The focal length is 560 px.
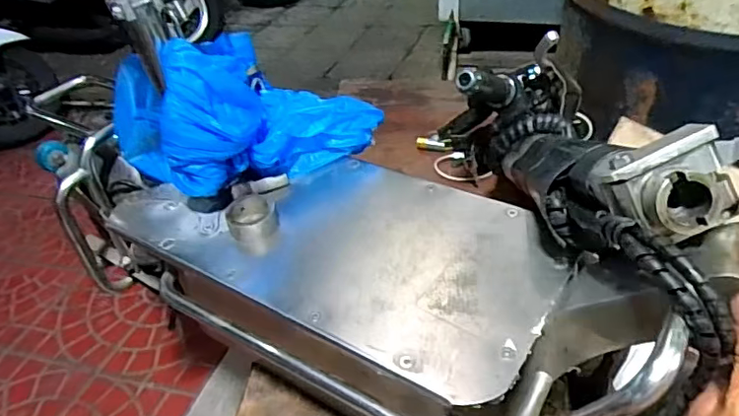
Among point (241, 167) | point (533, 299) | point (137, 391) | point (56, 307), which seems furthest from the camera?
point (56, 307)

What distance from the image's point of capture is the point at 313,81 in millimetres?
1906

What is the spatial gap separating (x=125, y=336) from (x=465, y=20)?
3.890 feet

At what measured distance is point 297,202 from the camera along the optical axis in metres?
0.62

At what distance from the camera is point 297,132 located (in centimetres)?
59.1

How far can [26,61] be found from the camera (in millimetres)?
2064

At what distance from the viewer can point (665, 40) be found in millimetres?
876

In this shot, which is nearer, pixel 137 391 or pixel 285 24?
pixel 137 391

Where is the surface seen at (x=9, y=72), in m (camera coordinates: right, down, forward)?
(-1.303, -0.490, 2.022)

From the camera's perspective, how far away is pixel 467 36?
5.233 feet

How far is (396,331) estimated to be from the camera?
0.45m

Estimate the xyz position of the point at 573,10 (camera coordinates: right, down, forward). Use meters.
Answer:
(0.371, -0.359, 1.015)

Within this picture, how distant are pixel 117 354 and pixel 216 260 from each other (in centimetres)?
75.1

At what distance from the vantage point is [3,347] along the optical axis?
3.988ft

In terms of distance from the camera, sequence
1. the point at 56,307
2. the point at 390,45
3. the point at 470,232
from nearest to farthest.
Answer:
the point at 470,232
the point at 56,307
the point at 390,45

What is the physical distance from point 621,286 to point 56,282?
1.41 meters

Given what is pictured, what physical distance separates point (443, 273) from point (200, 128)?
26.4 centimetres

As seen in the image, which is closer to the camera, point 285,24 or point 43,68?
point 43,68

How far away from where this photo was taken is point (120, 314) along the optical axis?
123.1 centimetres

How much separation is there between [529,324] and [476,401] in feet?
0.25

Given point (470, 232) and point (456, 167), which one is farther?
point (456, 167)

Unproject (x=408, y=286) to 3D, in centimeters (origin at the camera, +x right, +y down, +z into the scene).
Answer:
(3.4, 6.8, 48.5)

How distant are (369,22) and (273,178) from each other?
6.279 feet
